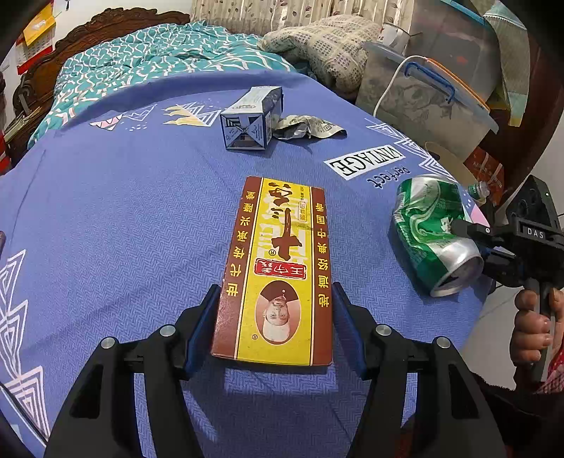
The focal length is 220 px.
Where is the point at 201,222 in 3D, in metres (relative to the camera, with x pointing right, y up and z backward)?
(-0.056, 0.011, -0.155)

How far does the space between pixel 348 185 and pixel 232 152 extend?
5.00 inches

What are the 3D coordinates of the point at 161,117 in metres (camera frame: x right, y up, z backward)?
(-0.183, 0.189, -0.270)

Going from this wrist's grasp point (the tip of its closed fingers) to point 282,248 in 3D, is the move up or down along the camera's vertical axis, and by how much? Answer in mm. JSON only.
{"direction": "up", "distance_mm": 28}

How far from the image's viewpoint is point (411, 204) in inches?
6.13

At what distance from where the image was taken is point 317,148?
246 mm

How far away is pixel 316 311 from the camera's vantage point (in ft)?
0.338

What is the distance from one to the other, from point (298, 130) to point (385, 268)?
0.613 ft

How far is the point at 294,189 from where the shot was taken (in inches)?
5.85

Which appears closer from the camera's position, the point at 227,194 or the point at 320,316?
the point at 320,316

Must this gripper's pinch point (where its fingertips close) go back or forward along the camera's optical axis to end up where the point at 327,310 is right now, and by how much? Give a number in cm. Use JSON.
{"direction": "back", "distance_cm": 2.6}

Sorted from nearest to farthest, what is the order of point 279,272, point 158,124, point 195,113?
point 279,272
point 158,124
point 195,113

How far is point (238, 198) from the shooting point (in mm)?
175

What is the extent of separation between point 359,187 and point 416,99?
502 mm

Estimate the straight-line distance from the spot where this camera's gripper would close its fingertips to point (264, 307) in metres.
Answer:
0.030

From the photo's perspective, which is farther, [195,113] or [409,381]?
[195,113]

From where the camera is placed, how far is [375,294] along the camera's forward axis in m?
0.141

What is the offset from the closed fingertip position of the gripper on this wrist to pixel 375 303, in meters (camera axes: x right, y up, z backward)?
(0.070, -0.013, -0.007)

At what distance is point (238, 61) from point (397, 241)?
0.686 meters

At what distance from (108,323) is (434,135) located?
753 millimetres

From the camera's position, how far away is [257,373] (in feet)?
0.333

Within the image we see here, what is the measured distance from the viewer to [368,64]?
1.517 feet

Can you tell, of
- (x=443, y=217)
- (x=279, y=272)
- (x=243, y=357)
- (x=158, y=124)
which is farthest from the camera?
(x=158, y=124)

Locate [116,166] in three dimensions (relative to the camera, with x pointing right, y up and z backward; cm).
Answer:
(-18.0, 8.0, -18.5)

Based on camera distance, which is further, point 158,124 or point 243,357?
point 158,124

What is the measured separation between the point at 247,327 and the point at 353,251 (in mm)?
104

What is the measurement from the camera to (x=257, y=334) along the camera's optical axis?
93mm
